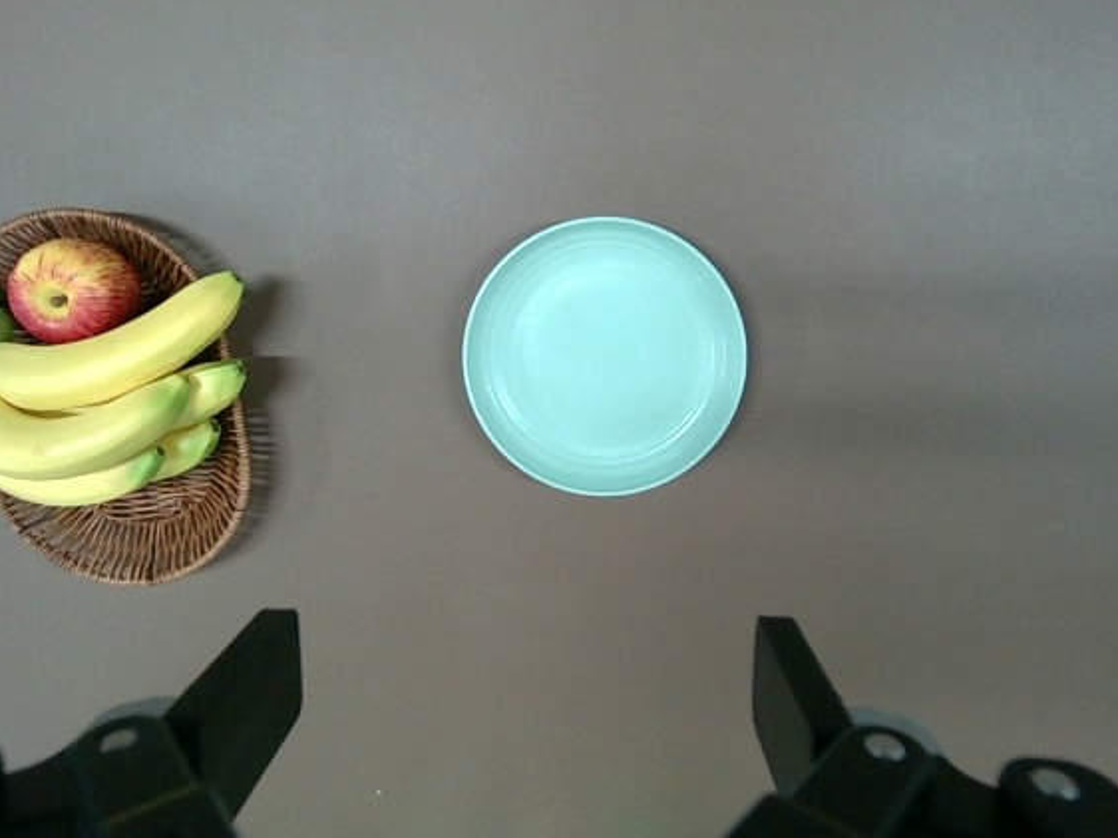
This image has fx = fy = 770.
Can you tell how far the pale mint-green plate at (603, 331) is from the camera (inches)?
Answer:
22
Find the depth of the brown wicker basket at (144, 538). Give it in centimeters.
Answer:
59
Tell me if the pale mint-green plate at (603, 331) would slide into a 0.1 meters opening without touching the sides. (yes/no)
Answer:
no
